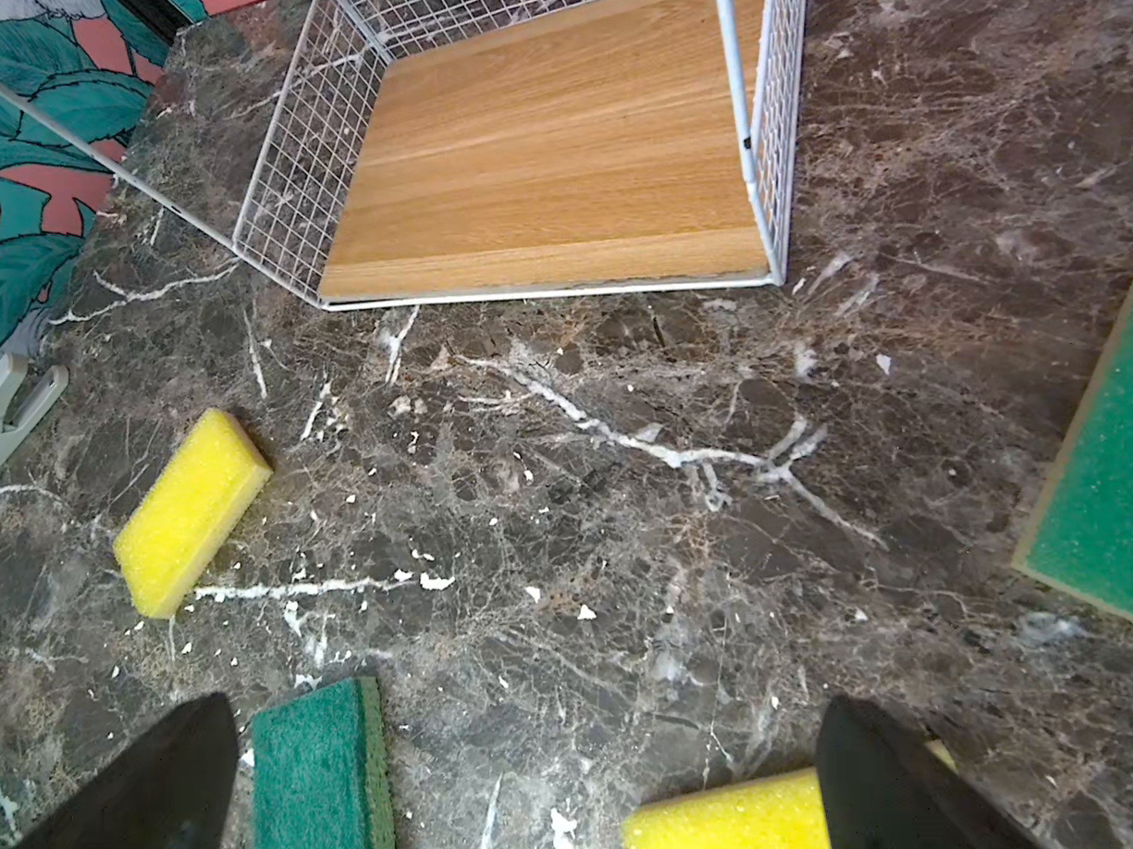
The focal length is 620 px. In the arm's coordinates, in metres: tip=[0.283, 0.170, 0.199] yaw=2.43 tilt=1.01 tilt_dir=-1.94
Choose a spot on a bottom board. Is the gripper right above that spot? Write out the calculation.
Bottom board: at (554, 142)
Where the gripper would land: (740, 716)
Gap right in the picture ≈ -0.059 m
Gap up in the picture ≈ 0.286 m
Picture right, in the arm's axes = (cos(yaw), sin(yaw)) = (cos(2.43), sin(2.43)) = (-0.757, 0.653)
Picture up, in the arm's axes = (-sin(yaw), cos(yaw)) = (-0.653, -0.757)
Move = gap right × picture right + gap up × picture up = -0.059 × (-0.757, 0.653) + 0.286 × (-0.653, -0.757) = (-0.142, -0.255) m
New position = tip + move = (0.283, 0.170) + (-0.142, -0.255) = (0.141, -0.085) m
Distance to move = √((-0.142)² + (-0.255)²) = 0.292 m
Lined up (within 0.02 m)? 0.292 ≥ 0.02, so no
